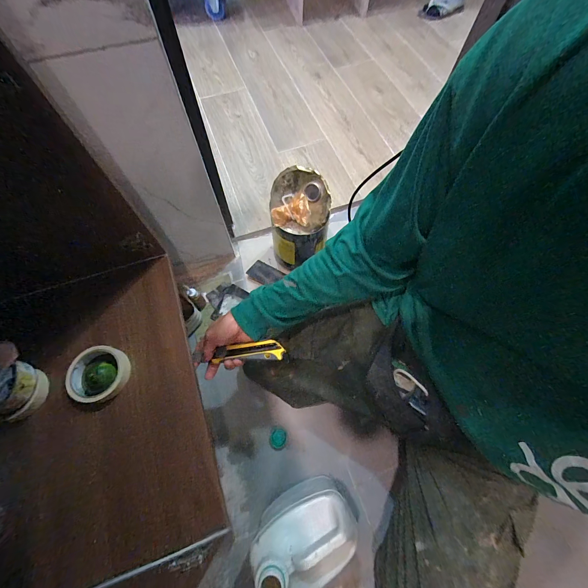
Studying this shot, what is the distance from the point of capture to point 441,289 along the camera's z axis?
1.230 feet

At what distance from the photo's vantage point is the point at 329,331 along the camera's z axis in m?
0.564

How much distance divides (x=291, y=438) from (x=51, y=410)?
0.499m

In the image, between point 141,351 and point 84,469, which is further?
point 141,351

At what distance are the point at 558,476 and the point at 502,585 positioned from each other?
265 mm

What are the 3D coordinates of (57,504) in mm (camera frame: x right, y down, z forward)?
(-393, 350, 467)

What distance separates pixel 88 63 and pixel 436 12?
2.028 metres

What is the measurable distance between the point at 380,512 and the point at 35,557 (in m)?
0.640

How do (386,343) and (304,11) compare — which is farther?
(304,11)

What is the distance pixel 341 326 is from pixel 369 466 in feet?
1.245

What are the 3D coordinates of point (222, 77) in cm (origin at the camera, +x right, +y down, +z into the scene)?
(-33.7, -102.4, 133.0)

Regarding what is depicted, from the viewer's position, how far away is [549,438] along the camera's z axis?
27.4 cm

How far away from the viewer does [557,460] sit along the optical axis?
267 mm

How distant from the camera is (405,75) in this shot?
4.332ft

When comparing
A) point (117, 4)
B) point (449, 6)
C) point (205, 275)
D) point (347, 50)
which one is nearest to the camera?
point (117, 4)

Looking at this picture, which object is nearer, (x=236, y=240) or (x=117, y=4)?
(x=117, y=4)

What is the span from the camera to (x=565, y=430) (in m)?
0.264

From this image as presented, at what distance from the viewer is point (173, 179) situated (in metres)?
0.601

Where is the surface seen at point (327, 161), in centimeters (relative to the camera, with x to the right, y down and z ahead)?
(12.8, -50.9, 108.3)

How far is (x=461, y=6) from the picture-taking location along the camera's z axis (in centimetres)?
159.1

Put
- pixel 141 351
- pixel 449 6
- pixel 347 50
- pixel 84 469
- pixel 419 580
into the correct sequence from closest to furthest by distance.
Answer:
pixel 419 580
pixel 84 469
pixel 141 351
pixel 347 50
pixel 449 6

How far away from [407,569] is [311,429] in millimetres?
318

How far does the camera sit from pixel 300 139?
121.2 centimetres
